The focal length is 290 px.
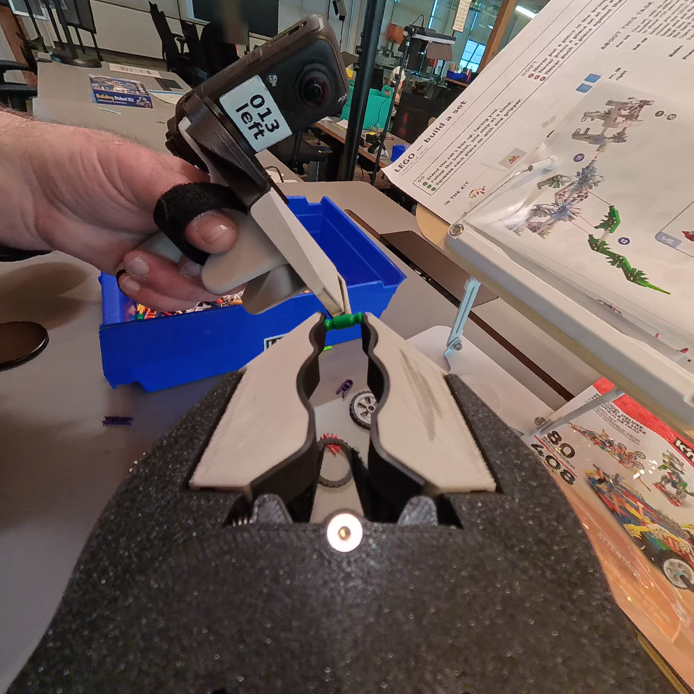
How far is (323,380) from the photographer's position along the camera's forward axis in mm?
338

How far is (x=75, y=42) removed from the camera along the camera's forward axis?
3162mm

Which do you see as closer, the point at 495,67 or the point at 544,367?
the point at 495,67

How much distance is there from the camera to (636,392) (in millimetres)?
189

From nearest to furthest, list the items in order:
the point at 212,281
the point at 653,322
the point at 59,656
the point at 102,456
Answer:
the point at 59,656 < the point at 212,281 < the point at 653,322 < the point at 102,456

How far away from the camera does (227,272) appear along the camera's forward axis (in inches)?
5.83

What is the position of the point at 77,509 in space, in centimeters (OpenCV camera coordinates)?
(-19.9, 12.0, 21.5)

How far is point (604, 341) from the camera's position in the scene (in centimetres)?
18.5

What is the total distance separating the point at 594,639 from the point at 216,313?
255 millimetres

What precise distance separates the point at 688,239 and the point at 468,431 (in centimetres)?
24.3

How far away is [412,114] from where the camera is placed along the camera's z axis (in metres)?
2.76

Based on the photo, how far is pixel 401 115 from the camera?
2.82 m

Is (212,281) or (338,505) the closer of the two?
(212,281)

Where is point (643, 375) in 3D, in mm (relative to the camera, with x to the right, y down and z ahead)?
(179, 17, 175)

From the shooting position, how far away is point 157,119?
1280 mm

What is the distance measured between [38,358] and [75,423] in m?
0.09

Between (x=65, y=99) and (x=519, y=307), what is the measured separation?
77.66 inches

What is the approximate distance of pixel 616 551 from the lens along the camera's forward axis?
0.821 feet

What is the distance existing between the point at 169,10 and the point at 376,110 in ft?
15.60

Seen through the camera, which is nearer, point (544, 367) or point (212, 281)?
point (212, 281)

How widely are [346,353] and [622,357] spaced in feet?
0.84

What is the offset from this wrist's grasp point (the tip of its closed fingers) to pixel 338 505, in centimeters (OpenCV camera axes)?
(-0.8, 15.2, 9.9)

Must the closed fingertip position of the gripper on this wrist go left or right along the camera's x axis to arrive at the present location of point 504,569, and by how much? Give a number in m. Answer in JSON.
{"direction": "right", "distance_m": 0.025}

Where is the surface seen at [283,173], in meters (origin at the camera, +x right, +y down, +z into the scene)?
(-0.242, -0.663, 1.111)

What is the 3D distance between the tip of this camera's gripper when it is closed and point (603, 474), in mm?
360

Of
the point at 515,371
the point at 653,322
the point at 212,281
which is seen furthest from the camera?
the point at 515,371

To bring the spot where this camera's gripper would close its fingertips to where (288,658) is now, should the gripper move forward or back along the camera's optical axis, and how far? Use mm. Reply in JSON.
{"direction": "back", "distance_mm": 114}
